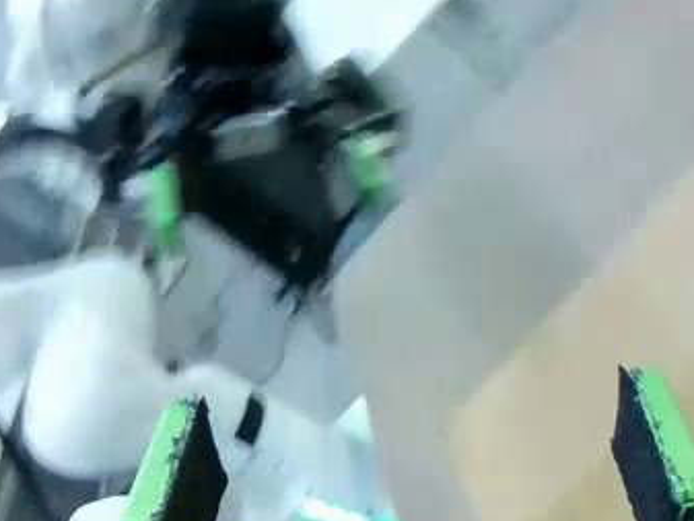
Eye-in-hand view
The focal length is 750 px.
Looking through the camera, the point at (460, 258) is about 27.3 inches away.
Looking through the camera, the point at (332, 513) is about 30.1 inches away.
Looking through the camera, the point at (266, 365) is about 115.5 inches away.
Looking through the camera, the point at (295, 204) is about 109.3 inches away.
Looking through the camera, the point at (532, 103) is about 29.1 inches away.
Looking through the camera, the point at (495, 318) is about 24.0 inches away.
